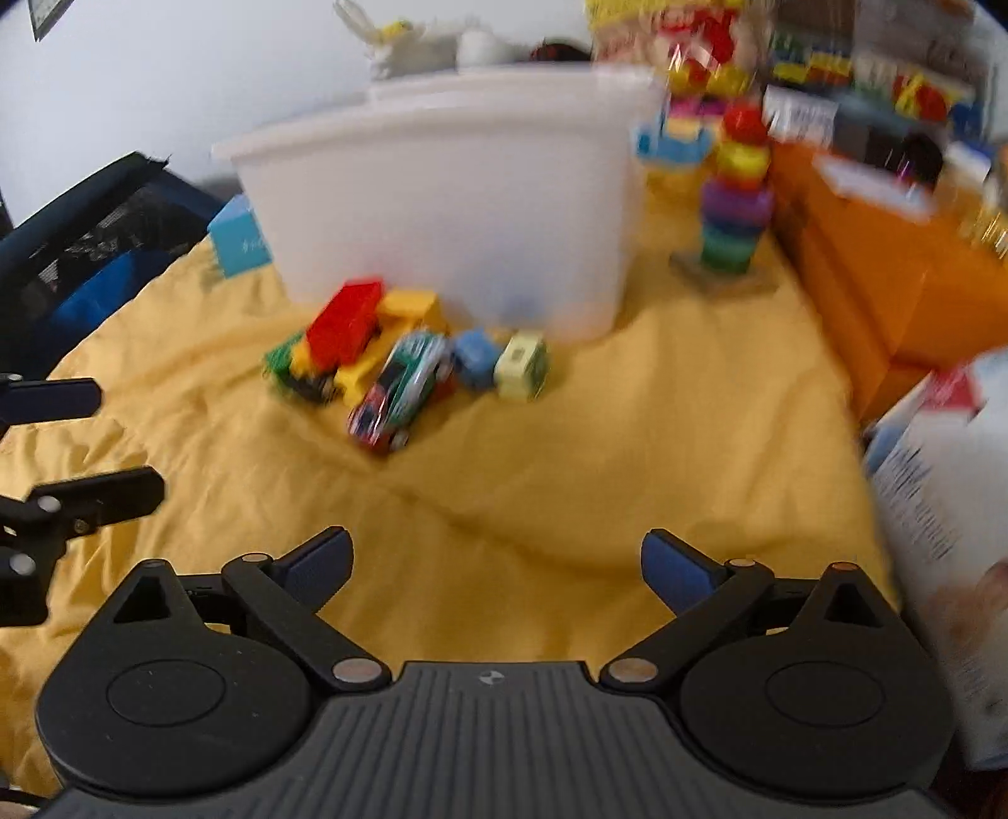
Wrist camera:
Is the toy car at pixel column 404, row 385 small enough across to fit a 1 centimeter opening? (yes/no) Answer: No
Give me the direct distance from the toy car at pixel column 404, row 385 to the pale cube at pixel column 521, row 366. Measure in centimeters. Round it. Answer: 6 centimeters
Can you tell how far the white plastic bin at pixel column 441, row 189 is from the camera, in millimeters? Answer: 208 millimeters
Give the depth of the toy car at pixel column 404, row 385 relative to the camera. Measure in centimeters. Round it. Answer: 21 centimeters
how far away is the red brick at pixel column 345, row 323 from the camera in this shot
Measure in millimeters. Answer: 229 millimeters
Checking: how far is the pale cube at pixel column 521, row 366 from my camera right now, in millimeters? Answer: 220 millimeters
